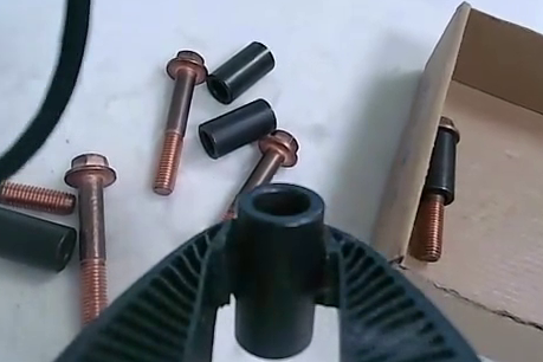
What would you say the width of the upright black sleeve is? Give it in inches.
0.9 inches
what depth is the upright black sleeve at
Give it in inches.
4.6 inches
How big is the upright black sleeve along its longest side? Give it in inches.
1.7 inches
